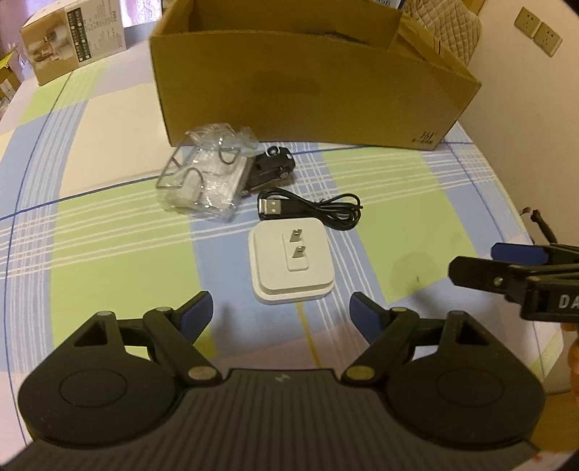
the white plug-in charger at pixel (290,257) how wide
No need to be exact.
Around 6 centimeters across.
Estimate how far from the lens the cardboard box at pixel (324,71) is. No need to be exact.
About 20 centimeters.
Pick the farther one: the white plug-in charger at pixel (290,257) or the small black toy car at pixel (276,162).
The small black toy car is deeper.
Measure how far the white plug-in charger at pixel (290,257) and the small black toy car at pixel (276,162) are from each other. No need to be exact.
Somewhere around 9 centimeters.
